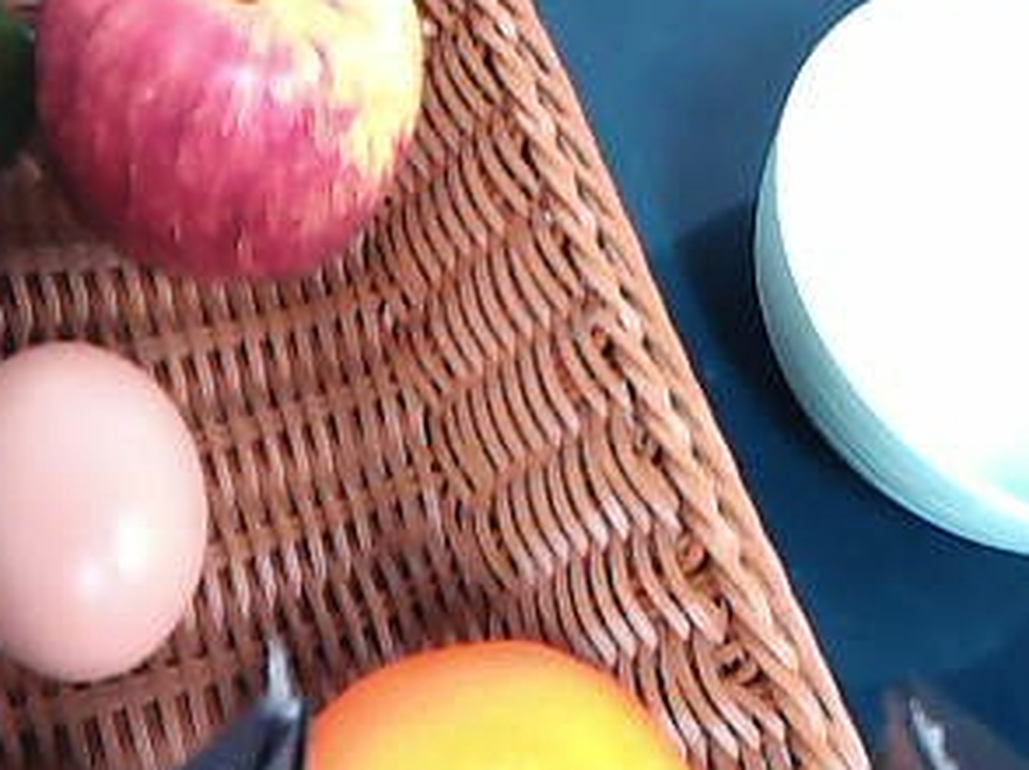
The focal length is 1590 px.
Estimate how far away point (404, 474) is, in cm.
32.8
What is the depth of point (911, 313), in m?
0.389
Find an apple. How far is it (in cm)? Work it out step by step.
Location: (229, 26)
Edge pixels: (40, 73), (421, 73)
Size in pixels = 421 - 40 = 381 px
Actual size ≈ 6.8 cm
Distance = focal length × actual size / size in pixels = 1590 × 6.8 / 381 = 28.4 cm
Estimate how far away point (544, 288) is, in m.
0.311
